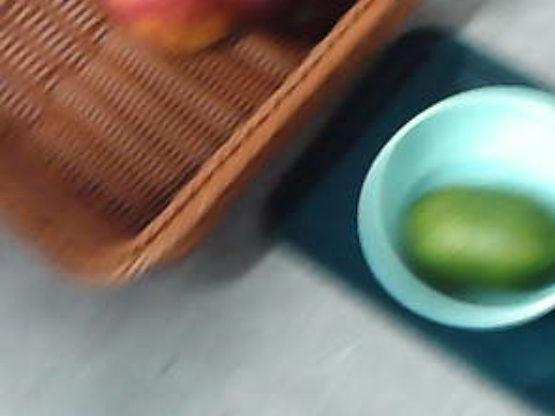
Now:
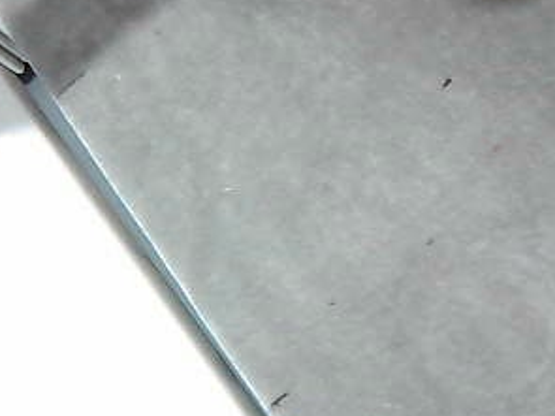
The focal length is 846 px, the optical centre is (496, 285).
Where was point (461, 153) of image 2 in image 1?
out of view
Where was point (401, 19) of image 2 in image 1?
[121, 310]
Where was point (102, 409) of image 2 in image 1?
out of view
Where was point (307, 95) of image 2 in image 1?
[43, 390]
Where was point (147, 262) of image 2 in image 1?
out of view
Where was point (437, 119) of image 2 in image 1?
[166, 400]
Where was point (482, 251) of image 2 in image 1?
out of view
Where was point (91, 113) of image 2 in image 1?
out of view
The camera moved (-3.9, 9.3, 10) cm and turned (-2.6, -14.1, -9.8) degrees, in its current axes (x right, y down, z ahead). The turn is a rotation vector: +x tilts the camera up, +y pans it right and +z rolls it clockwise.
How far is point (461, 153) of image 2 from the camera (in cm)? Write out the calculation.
Match in image 1: out of view, so can't triangulate
Depth ≈ 37.0 cm
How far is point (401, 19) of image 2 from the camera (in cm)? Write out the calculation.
Match in image 1: (121, 310)
Lens distortion: small
Without the rotation = (121, 310) rotated by (2.6, 14.1, 9.8) degrees = (353, 229)
Disparity in y = 229 - 19 = 210 px
Pixels from centre = 229 - 285 = -56 px
Depth = (focal length × move down - pixels from centre × move ahead) / disparity = (846 × 9.3 - (-56) × 10) / 210 = (7867.8 - (-560)) / 210 = 8427.8 / 210 = 40.1 cm
